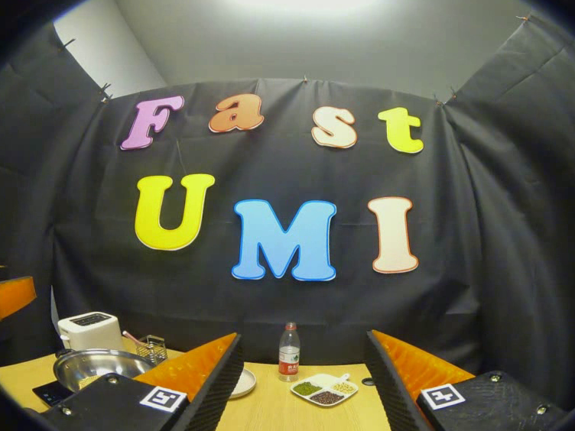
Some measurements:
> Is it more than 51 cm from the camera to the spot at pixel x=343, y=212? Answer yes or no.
Yes
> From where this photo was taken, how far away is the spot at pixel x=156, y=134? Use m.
It's roughly 0.955 m from the lens.
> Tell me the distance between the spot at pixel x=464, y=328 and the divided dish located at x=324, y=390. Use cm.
That's roughly 54.5 cm.
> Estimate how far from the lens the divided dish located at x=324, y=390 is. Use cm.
49.8 cm, roughly.
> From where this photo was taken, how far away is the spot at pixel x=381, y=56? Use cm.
Looks like 167.7 cm.
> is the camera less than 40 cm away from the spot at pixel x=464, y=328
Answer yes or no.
No
